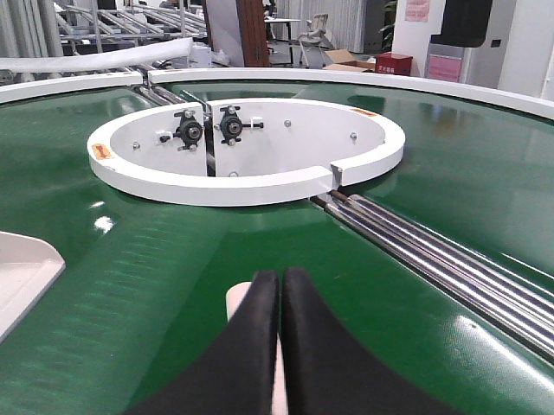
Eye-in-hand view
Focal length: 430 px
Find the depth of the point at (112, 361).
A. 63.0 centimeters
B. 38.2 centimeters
B. 38.2 centimeters
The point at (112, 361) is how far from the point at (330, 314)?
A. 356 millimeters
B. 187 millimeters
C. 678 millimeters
A. 356 millimeters
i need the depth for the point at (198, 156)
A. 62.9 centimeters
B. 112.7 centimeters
B. 112.7 centimeters
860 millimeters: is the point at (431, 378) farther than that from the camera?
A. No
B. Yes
A. No
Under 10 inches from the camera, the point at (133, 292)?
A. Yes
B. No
B. No
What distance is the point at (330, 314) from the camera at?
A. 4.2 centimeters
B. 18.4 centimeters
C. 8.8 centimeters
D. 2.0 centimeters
C. 8.8 centimeters
